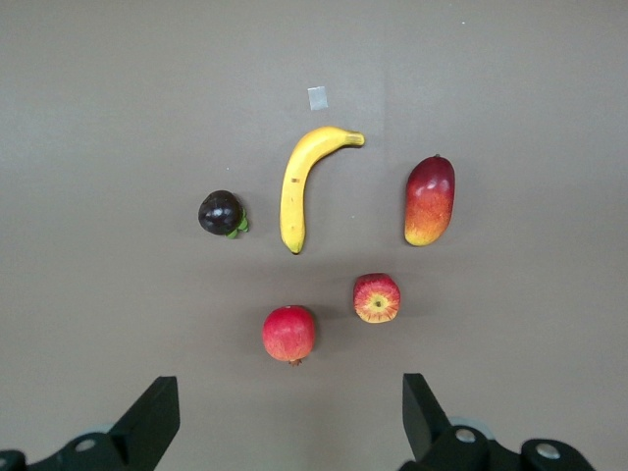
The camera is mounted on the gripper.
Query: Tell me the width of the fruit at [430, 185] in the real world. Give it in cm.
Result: 6 cm
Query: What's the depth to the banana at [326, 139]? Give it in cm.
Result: 50 cm
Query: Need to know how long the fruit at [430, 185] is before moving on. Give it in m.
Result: 0.11 m
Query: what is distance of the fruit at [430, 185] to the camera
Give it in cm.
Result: 48 cm
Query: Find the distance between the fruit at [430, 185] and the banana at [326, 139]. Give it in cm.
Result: 15 cm
